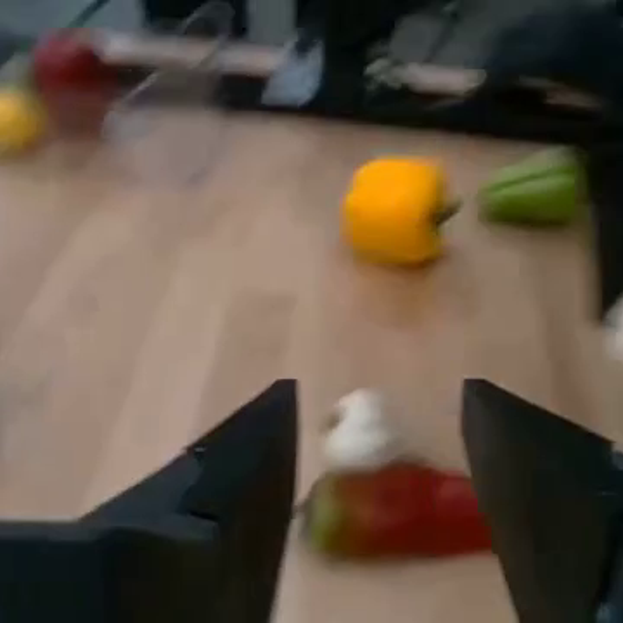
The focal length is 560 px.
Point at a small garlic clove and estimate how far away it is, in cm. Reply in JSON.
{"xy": [362, 430], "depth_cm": 30.2}
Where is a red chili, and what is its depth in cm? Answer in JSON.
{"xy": [404, 509], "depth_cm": 28.1}
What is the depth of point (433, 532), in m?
0.28
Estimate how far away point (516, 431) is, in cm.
8.1
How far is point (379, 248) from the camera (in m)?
0.44
